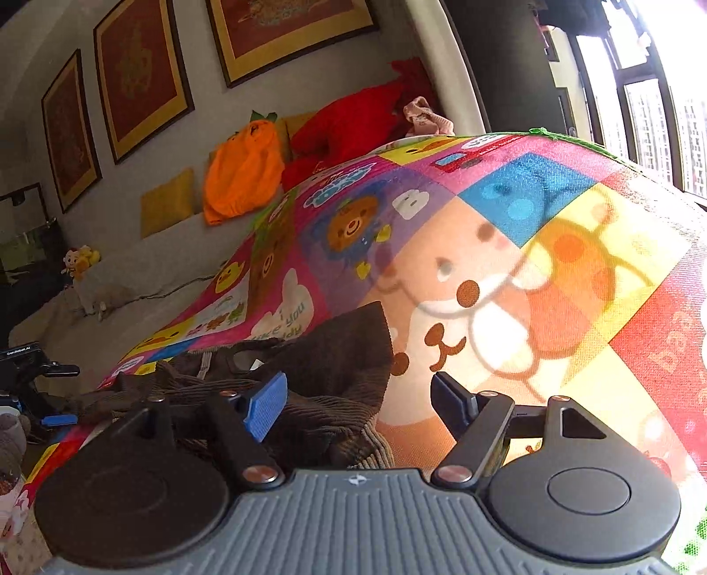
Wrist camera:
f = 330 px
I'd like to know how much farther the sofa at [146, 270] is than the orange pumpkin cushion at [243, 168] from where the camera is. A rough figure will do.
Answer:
Around 28 centimetres.
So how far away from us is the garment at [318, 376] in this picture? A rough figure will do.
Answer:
Around 28 centimetres.
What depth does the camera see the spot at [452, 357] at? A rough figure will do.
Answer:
Around 25 centimetres.
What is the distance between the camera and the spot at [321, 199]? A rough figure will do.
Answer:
Around 54 centimetres.
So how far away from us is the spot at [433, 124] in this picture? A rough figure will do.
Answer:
Around 67 centimetres.
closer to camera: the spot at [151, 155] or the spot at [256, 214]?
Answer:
The spot at [256, 214].
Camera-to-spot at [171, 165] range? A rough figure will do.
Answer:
Around 138 centimetres.
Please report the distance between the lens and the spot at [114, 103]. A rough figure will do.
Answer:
Around 126 centimetres.
